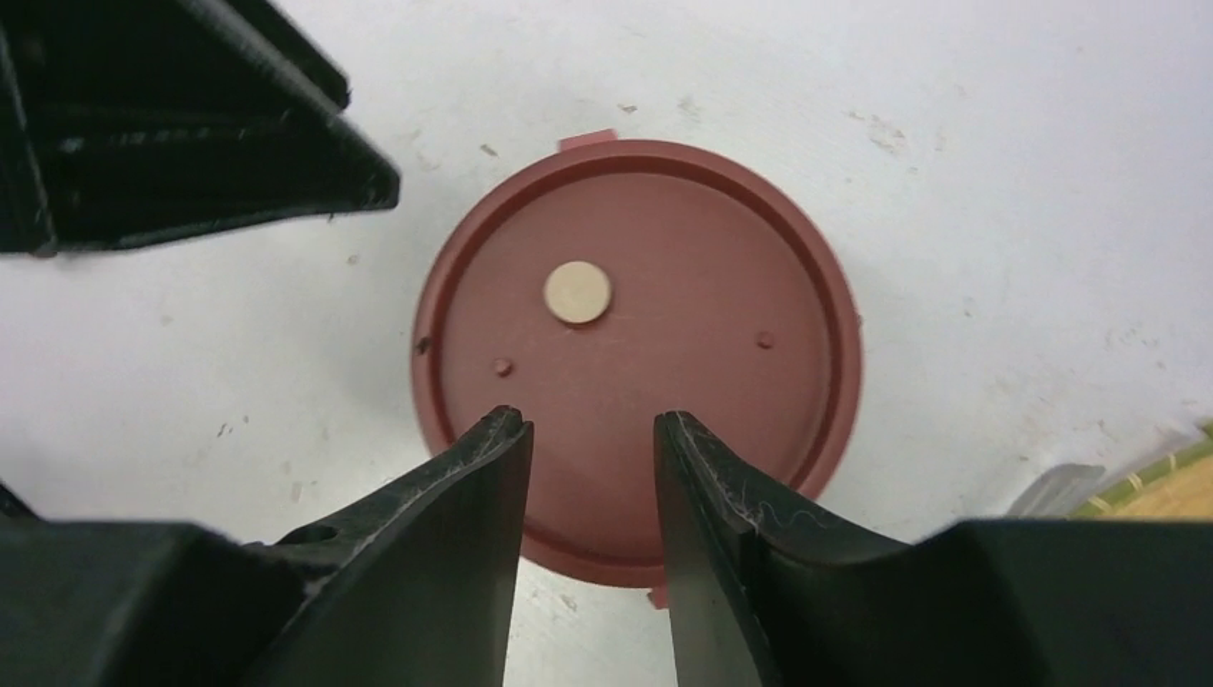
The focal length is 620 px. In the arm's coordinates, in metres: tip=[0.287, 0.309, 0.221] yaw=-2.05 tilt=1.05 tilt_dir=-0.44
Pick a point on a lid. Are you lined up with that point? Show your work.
Lid: pixel (638, 296)
Where the gripper would land if it went straight down: (605, 428)
Error right in the picture ≈ 0.011 m
Error up in the picture ≈ 0.043 m
Picture right, in the arm's axes = (cos(yaw), sin(yaw)) = (cos(-2.05), sin(-2.05)) = (-0.461, -0.887)
Picture up, in the arm's axes = (-sin(yaw), cos(yaw)) = (0.887, -0.461)
Move = error right × picture right + error up × picture up = 0.011 × (-0.461, -0.887) + 0.043 × (0.887, -0.461) = (0.033, -0.030) m
Target = tip + move = (0.287, 0.309) + (0.033, -0.030) = (0.320, 0.279) m
Length of the move = √(0.033² + (-0.030)²) = 0.045 m
Lined up (within 0.02 m)? 0.045 ≥ 0.02, so no
